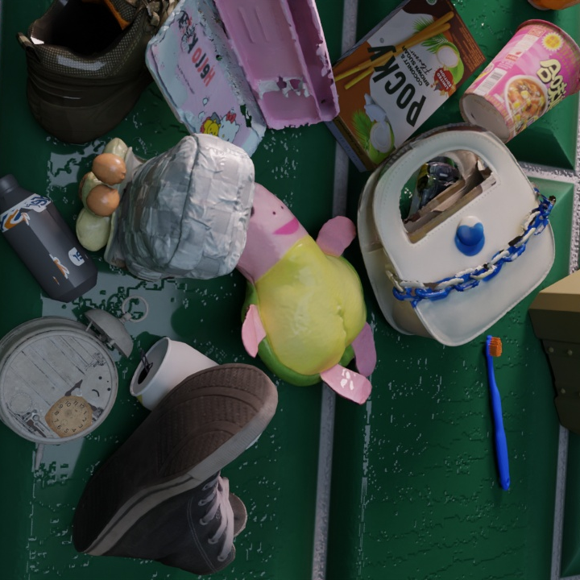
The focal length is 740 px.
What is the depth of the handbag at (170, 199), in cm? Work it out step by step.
Opposite edges: (110, 217), (250, 216)
True span across the line of sight ≈ 11.0 cm
Span in the image = √((250 − 110)² + (217 − 216)²) = 140 px
Depth = focal length × true span ÷ span in the image = 740 × 11.0 ÷ 140 = 58.1 cm
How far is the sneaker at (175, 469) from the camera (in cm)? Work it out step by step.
Opposite edges: (227, 363), (171, 566)
True span across the line of sight ≈ 17.2 cm
Span in the image = √((227 − 171)² + (566 − 363)²) = 211 px
Depth = focal length × true span ÷ span in the image = 740 × 17.2 ÷ 211 = 60.3 cm
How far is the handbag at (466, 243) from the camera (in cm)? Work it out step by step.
Opposite edges: (374, 297), (525, 173)
True span across the line of sight ≈ 19.2 cm
Span in the image = √((525 − 374)² + (297 − 173)²) = 195 px
Depth = focal length × true span ÷ span in the image = 740 × 19.2 ÷ 195 = 72.9 cm
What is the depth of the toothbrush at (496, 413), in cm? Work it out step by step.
Opposite edges: (491, 335), (501, 488)
True span across the line of sight ≈ 17.5 cm
Span in the image = √((501 − 491)² + (488 − 335)²) = 153 px
Depth = focal length × true span ÷ span in the image = 740 × 17.5 ÷ 153 = 84.6 cm
